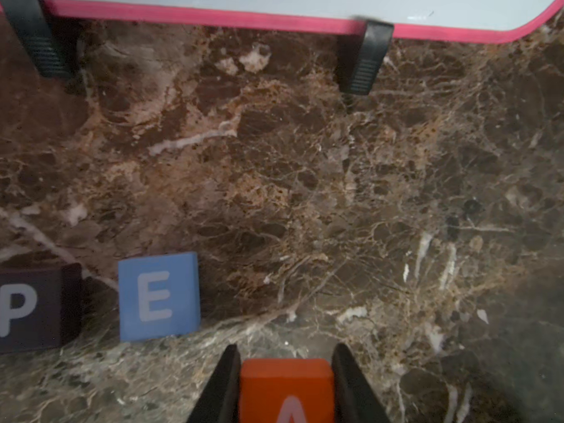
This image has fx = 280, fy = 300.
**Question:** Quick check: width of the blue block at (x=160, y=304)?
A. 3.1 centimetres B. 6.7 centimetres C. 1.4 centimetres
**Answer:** A. 3.1 centimetres

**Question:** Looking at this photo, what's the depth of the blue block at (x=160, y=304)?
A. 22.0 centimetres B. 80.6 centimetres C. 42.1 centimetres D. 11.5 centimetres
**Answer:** D. 11.5 centimetres

